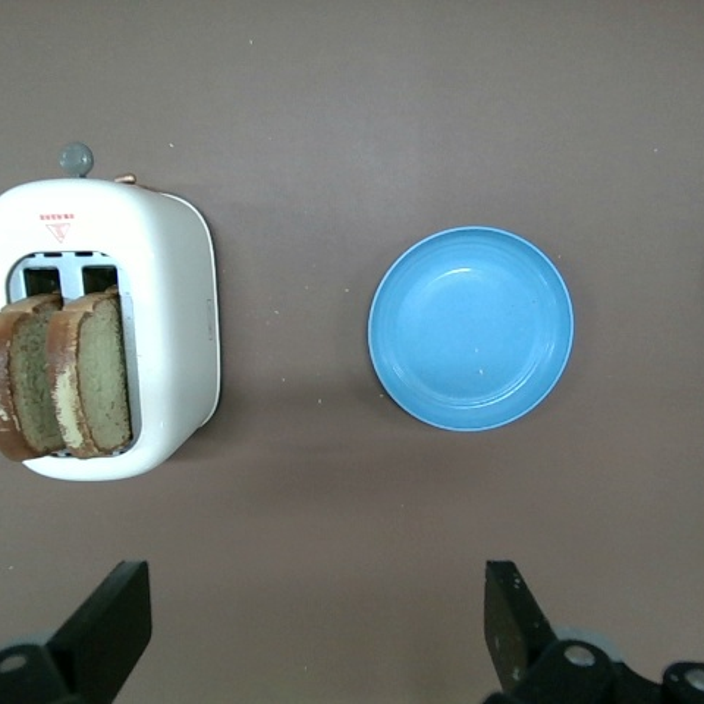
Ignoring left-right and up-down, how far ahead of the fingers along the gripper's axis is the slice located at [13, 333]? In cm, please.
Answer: Approximately 19.3 cm
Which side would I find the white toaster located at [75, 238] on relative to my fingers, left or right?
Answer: Left
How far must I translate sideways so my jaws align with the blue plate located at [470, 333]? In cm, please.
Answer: Right: 12.3 cm
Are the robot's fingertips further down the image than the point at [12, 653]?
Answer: No
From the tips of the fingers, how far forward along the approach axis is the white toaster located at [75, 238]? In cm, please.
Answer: Approximately 24.1 cm
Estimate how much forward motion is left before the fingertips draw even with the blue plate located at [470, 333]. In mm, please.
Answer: Approximately 406 mm
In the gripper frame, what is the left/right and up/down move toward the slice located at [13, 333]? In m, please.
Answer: Left: 0.203 m and up: 0.061 m
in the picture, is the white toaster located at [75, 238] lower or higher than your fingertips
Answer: Higher
